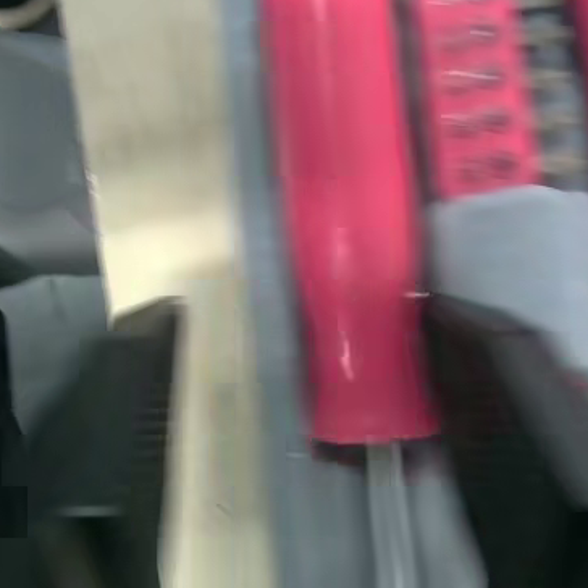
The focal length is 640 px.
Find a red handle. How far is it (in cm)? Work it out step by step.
Pixel: (340, 189)
Endpoints: (278, 172), (408, 157)
Span in pixels = sqrt((408 - 278)^2 + (172 - 157)^2) = 131 px
Actual span ≈ 2.2 cm
Depth = focal length * actual span / span in pixels = 640 * 2.2 / 131 = 10.7 cm
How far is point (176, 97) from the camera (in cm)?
13.3
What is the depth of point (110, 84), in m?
0.136
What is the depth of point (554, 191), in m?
0.103
